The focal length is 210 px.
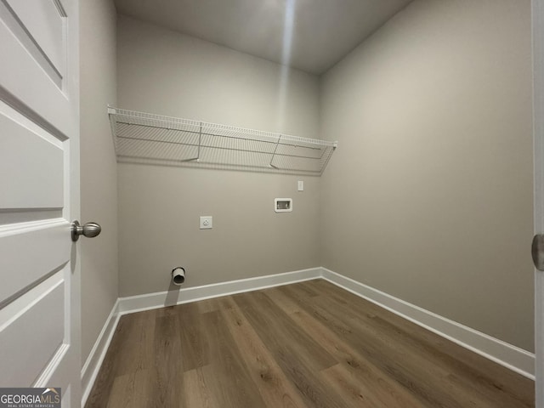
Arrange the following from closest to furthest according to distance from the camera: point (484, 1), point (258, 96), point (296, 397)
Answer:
1. point (296, 397)
2. point (484, 1)
3. point (258, 96)

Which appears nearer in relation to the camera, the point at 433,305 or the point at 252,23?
the point at 433,305

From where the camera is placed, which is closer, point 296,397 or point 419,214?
point 296,397

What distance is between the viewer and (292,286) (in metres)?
2.31

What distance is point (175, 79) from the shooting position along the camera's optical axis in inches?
75.0

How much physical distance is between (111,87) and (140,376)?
193 centimetres

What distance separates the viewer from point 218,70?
6.83 ft

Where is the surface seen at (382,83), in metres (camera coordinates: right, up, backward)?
(0.99, 1.08, -1.88)

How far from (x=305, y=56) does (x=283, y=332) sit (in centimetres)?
267

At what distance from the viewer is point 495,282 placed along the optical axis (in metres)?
1.25

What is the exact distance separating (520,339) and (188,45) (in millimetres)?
3221

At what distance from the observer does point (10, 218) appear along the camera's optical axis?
14.3 inches

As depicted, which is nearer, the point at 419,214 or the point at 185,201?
the point at 419,214

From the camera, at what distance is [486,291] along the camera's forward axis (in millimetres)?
1285

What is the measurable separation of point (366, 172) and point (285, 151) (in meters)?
0.90

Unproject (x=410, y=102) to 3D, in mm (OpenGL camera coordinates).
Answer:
(1107, 809, -1664)

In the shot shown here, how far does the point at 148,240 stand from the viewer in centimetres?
183

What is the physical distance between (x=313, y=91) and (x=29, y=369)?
2.95m

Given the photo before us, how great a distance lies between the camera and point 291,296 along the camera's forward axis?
81.9 inches

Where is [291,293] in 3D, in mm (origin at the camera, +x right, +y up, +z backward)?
(205, -919, -2141)

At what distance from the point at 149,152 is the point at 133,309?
1353 millimetres

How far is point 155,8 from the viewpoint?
1.68m

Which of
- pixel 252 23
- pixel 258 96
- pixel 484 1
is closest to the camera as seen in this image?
pixel 484 1
